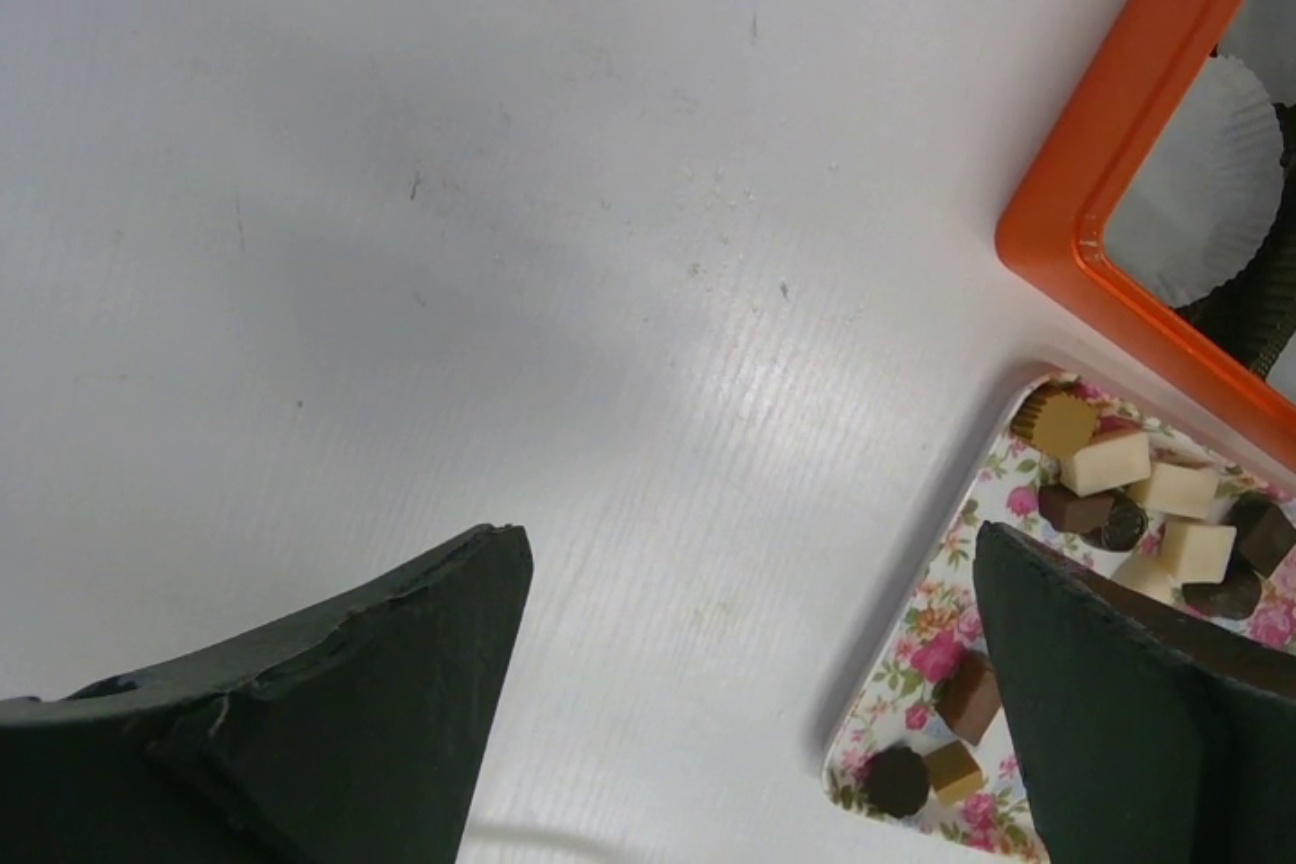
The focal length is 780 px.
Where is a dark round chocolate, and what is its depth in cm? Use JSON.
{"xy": [893, 769], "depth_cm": 34.8}
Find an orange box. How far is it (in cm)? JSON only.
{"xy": [1106, 98], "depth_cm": 28.4}
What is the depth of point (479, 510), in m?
0.289
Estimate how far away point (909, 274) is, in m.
0.307
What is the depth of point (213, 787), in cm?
6.4
